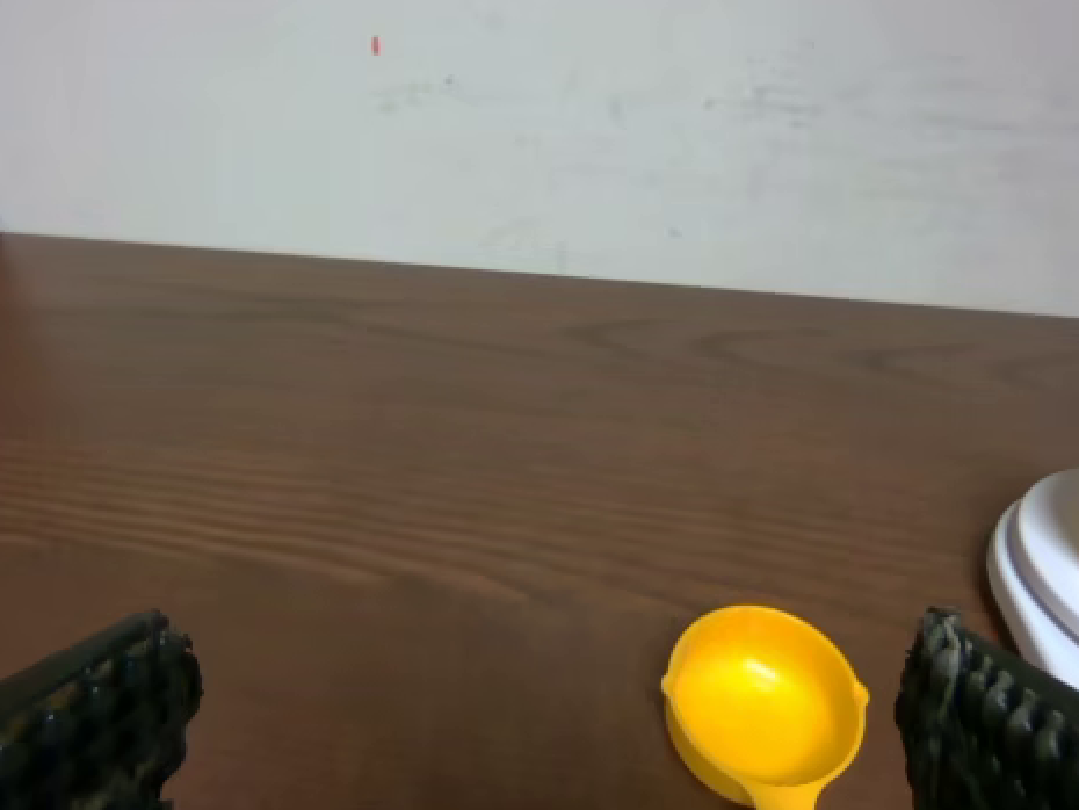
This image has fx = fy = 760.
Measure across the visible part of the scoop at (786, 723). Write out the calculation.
Actual span ≈ 6.7 cm
Edges: (675, 649), (849, 765)
Span in the image = √((849 − 675)² + (765 − 649)²) = 209 px
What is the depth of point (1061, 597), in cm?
28.3
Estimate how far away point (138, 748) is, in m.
0.086
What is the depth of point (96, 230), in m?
0.631
